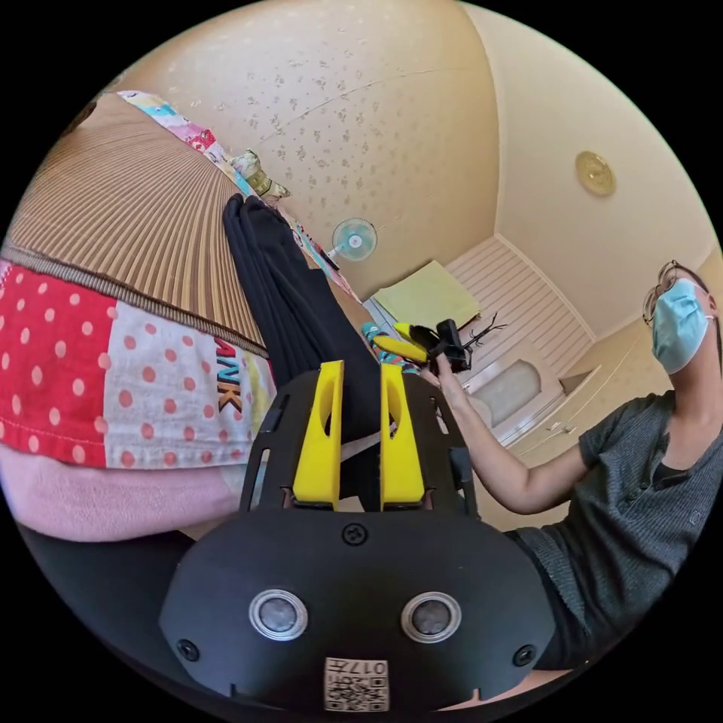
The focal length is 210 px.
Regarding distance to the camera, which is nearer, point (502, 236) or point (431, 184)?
point (431, 184)

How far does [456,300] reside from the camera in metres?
2.62

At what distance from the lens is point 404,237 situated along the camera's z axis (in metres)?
2.29

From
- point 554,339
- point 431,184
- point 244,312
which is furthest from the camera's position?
point 554,339

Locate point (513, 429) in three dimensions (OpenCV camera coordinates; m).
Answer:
(2.038, 0.828, 2.415)

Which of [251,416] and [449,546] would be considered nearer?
[449,546]

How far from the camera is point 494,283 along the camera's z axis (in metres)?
2.76

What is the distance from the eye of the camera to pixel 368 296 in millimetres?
2908

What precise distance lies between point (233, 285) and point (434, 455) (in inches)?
11.98

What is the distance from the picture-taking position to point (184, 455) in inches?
4.38

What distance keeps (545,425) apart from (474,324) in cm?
172.3

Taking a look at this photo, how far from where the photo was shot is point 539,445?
1194mm

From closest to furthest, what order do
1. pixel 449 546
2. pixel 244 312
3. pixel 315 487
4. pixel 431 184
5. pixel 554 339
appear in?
pixel 449 546, pixel 315 487, pixel 244 312, pixel 431 184, pixel 554 339

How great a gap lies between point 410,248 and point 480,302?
1.30 meters

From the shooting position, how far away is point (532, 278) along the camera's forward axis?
99.86 inches

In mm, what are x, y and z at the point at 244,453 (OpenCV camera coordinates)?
(-108, 76, 167)

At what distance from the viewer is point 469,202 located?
81.66 inches

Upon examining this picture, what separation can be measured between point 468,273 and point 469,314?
0.90 m

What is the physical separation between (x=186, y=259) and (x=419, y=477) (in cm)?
28.9

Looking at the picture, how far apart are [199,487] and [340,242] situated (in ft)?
6.61

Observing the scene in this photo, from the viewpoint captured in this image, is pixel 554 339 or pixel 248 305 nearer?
pixel 248 305

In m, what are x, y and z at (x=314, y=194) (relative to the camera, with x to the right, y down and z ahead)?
(-0.420, -1.481, 1.430)

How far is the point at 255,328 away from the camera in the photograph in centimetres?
24.2
